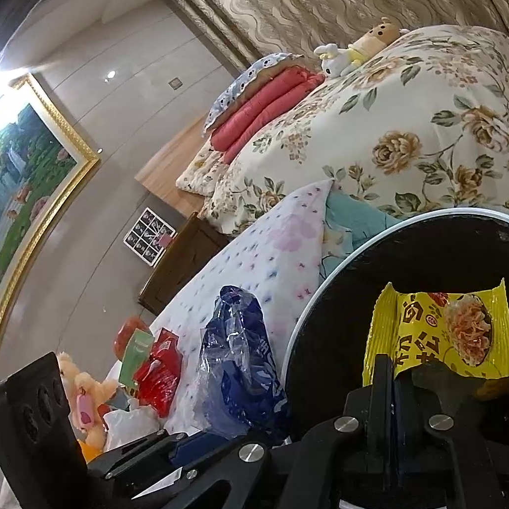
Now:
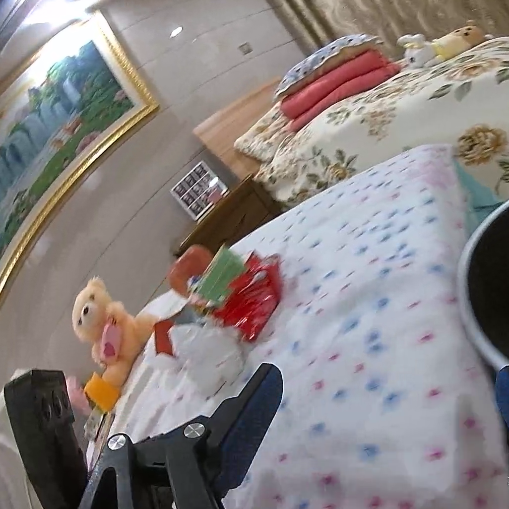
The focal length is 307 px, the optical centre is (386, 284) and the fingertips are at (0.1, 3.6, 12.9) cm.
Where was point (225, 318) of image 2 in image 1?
[143, 399]
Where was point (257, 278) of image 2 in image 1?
[154, 366]
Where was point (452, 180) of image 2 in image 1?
[313, 232]
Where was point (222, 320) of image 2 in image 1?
[141, 401]
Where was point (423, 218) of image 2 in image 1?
[263, 297]
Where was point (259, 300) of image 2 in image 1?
[163, 381]
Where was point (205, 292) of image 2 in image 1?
[123, 380]
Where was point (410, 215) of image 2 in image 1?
[256, 291]
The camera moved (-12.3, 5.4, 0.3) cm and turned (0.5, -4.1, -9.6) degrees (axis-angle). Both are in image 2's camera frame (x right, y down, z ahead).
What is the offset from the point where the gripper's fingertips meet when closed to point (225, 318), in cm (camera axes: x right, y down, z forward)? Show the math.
Match in image 1: (143, 399)
Lens distortion: too large to triangulate
Depth ≈ 26.6 cm
Right of the camera ≈ -15.6 cm
Down from the camera ≈ 3.3 cm
From the fingertips = (right, down, depth) − fingertips = (-15.6, 3.3, 26.6) − (0.1, 3.6, 12.9) = (-15.7, -0.3, 13.7) cm
If I closed now, would that point be between the fingertips? no
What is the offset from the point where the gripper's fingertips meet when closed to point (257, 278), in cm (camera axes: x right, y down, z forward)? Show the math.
Match in image 1: (154, 366)
Lens distortion: too large to triangulate
Depth ≈ 26.5 cm
Right of the camera ≈ -11.9 cm
Down from the camera ≈ -0.5 cm
From the fingertips = (right, down, depth) − fingertips = (-11.9, -0.5, 26.5) − (0.1, 3.6, 12.9) = (-12.0, -4.1, 13.6) cm
If I closed now, would that point be between the fingertips? no
